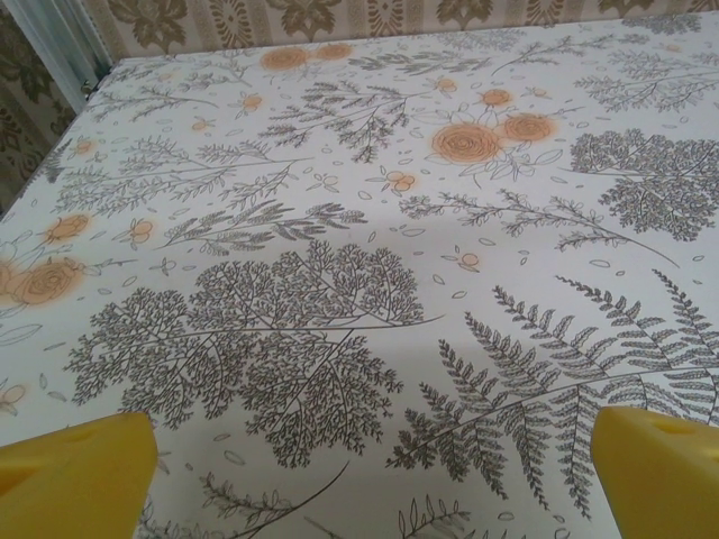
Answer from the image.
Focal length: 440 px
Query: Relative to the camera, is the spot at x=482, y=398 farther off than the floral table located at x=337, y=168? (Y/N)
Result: N
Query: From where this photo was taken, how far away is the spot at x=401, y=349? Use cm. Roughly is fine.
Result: 18 cm
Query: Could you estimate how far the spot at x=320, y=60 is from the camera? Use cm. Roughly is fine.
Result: 35 cm
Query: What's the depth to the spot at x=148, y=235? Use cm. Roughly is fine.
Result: 24 cm
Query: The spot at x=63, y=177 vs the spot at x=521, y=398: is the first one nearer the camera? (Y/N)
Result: N
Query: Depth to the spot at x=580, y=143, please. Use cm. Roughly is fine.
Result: 26 cm
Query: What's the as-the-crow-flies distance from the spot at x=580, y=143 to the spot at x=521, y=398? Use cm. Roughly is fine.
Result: 17 cm
